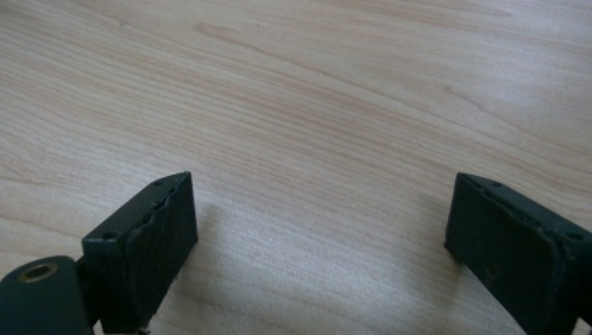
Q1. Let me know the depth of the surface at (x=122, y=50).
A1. Maybe 0.14 metres.

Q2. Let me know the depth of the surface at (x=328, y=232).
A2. Maybe 0.10 metres.

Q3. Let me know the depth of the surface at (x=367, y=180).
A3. Maybe 0.11 metres.

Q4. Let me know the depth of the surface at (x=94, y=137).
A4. Maybe 0.12 metres.

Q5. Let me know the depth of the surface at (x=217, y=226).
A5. Maybe 0.10 metres.

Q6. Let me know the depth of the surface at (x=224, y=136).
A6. Maybe 0.12 metres.

